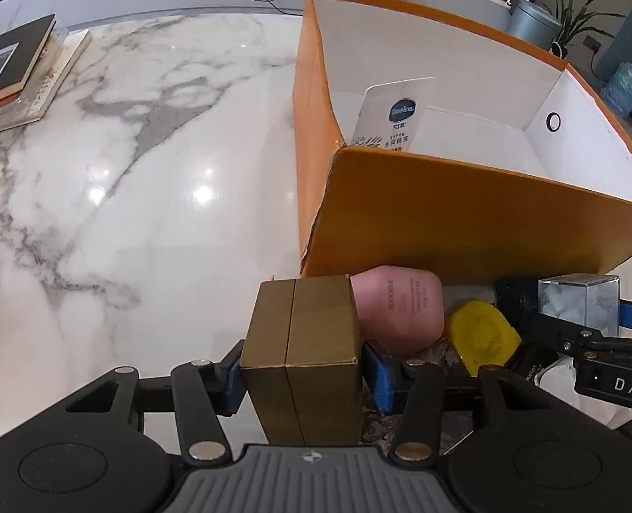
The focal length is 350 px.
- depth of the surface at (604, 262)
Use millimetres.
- 224 mm
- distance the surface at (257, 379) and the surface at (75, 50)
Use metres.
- 0.482 m
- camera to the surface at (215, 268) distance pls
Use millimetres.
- 217 mm
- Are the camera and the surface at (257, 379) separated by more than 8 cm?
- Yes
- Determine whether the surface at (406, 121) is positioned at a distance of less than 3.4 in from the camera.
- No
